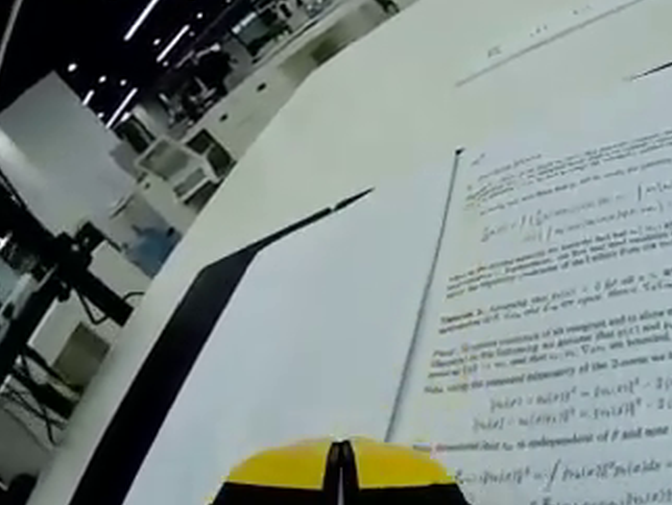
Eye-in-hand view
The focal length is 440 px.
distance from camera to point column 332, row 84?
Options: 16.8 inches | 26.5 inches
26.5 inches

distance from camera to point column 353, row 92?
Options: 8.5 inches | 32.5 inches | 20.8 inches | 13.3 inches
20.8 inches

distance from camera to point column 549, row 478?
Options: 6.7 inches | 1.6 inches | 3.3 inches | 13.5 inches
3.3 inches

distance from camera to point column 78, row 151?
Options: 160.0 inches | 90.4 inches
160.0 inches

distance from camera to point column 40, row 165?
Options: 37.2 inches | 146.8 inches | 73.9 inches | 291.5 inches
146.8 inches

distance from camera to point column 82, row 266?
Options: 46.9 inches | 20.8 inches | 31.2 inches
20.8 inches

